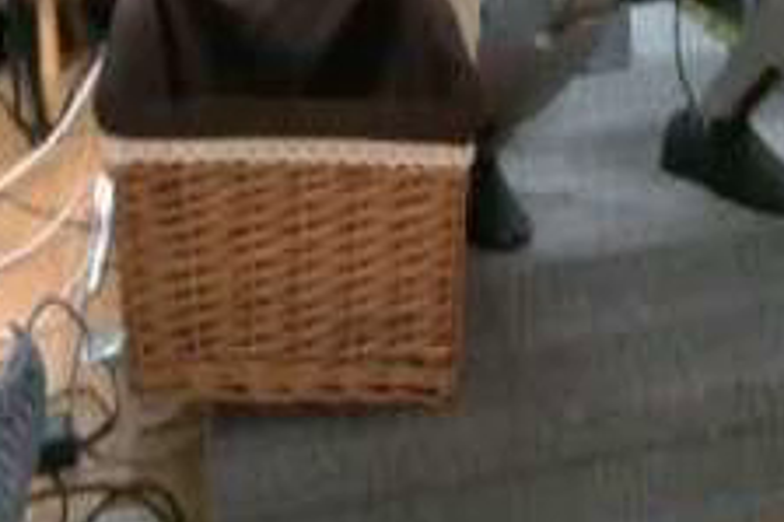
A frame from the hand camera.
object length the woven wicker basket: 28.9 centimeters
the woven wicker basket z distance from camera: 95.9 centimeters
